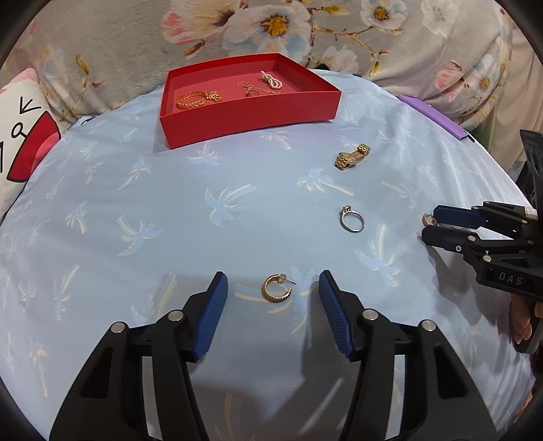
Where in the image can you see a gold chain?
[251,89]

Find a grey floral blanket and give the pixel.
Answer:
(305, 27)

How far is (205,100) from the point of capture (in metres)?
0.307

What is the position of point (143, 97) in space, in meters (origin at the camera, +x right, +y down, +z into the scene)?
(-0.298, -0.283, 0.354)

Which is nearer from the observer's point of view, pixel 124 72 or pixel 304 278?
pixel 304 278

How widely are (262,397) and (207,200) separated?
6.03 inches

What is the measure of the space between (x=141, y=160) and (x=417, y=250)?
311mm

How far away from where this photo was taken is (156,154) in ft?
0.728

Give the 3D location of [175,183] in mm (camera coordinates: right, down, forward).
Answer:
(-95, -36, 188)

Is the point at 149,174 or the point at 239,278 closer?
the point at 239,278

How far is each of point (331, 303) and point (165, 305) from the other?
0.099m

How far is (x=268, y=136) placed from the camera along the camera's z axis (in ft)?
0.812

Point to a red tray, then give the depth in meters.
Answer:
(237,120), 0.233 meters

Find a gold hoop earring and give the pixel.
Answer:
[276,288]

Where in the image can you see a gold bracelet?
(192,99)

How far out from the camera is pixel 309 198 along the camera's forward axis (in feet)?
0.588

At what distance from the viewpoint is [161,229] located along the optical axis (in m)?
0.151

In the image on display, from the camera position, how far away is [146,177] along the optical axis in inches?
7.64

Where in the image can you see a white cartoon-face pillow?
(20, 135)

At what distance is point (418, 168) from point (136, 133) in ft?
1.391

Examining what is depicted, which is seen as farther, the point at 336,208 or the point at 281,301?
the point at 336,208

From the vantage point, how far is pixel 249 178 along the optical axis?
0.637 feet

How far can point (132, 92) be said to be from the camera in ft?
1.202
